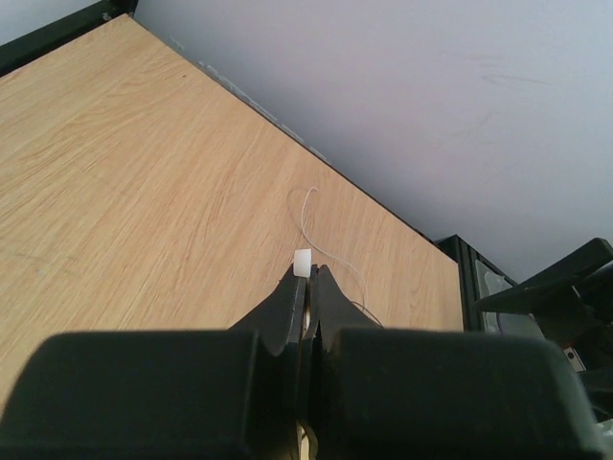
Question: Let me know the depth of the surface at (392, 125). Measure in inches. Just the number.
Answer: 25.1

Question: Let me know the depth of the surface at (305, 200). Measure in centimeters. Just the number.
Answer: 54.4

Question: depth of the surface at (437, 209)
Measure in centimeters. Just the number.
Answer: 74.9

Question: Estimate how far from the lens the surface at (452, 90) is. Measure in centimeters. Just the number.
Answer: 57.6

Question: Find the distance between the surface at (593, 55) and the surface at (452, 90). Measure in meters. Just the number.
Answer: 0.180

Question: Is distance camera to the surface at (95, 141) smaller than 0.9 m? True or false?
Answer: true

